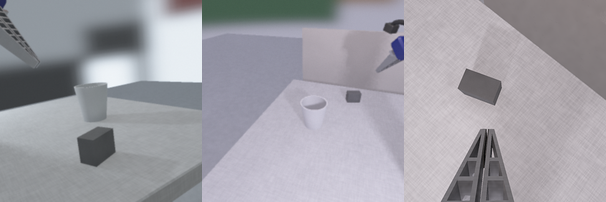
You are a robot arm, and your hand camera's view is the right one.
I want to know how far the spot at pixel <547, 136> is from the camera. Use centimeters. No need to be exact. 28 cm.
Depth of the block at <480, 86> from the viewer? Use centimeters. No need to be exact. 25 cm.
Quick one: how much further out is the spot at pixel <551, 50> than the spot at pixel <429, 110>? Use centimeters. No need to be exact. 37 cm.
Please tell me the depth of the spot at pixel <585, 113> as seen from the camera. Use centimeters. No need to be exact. 28 cm.
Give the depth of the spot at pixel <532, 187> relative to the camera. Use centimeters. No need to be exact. 27 cm.
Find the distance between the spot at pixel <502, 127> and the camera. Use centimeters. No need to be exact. 28 cm.
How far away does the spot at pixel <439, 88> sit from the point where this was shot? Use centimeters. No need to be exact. 29 cm.
